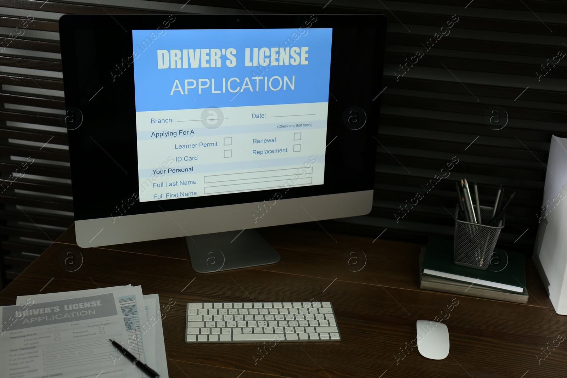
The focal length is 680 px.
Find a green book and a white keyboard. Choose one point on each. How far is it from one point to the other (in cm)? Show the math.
Green book: at (472, 275), depth: about 137.7 cm
White keyboard: at (260, 322), depth: about 122.6 cm
Difference in the image plane: about 42.6 cm
Depth difference = 137.7 - 122.6 = 15.1 cm
Total distance = sqrt(difference in the image plane^2 + depth difference^2) = sqrt(42.6^2 + 15.1^2) = 45.2 cm
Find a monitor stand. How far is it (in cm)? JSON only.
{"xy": [229, 251], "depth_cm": 144.8}
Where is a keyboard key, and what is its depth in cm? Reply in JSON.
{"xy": [258, 337], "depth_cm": 119.5}
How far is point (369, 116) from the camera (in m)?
1.420
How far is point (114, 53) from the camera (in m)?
1.220
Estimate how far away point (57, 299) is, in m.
1.239
